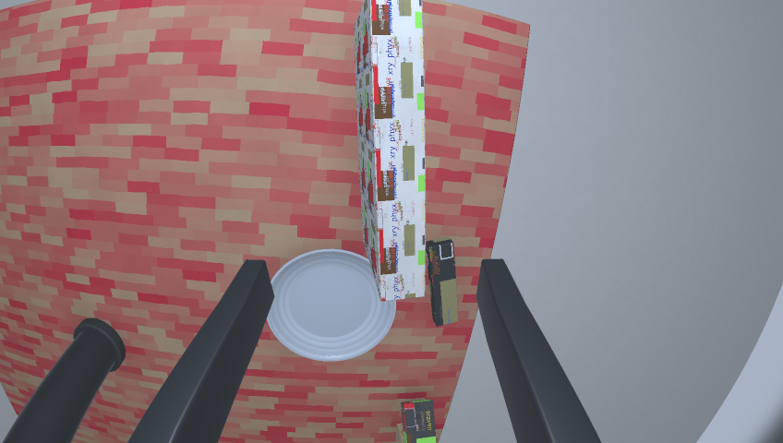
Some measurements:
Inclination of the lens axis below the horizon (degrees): 69
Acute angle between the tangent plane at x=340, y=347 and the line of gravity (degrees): 63
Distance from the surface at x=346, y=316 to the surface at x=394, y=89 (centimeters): 31.7
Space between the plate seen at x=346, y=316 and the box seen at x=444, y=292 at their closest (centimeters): 4.9
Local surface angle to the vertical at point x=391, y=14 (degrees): 90
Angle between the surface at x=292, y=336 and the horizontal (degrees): 29
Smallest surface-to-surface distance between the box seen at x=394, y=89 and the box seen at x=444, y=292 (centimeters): 3.9
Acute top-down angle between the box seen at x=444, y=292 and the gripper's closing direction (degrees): 83
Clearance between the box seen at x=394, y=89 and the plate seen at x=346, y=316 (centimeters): 1.2
